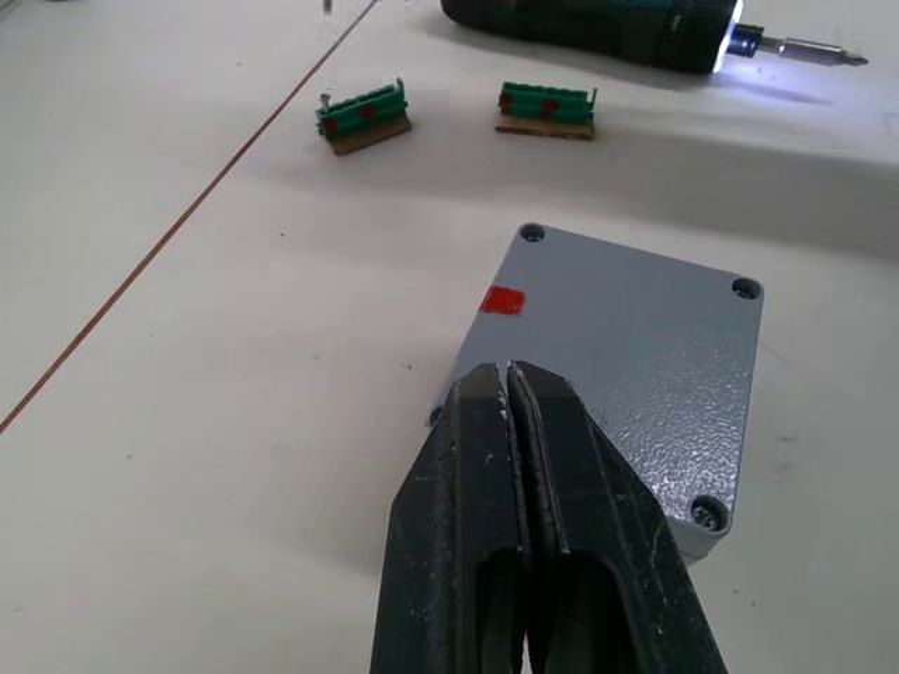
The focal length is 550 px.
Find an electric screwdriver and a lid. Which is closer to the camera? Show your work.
Electric screwdriver: at (590, 25), depth ≈ 30.3 cm
Lid: at (632, 353), depth ≈ 14.2 cm
Depths: 14.2 < 30.3
Closer to the camera: lid
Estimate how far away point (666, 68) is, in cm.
30.6
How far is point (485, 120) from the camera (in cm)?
28.8
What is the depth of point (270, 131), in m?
0.290
